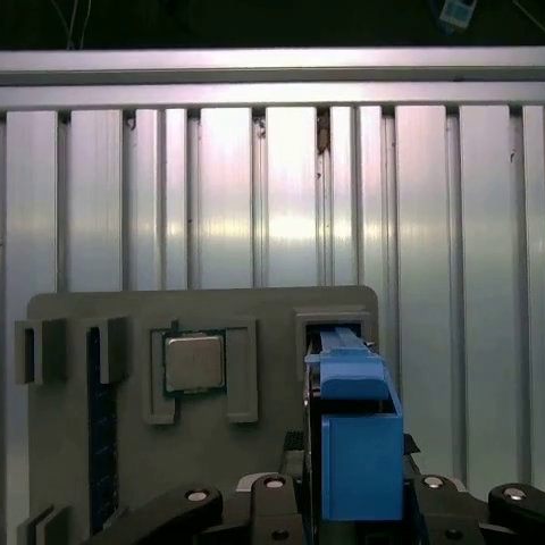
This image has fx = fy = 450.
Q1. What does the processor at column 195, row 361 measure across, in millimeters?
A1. 33 millimeters

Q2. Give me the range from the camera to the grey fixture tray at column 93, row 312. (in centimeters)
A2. 26.4 centimeters

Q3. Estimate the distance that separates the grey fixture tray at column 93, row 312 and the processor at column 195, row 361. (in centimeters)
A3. 6.9 centimeters

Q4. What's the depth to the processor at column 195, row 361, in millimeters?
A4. 256 millimeters

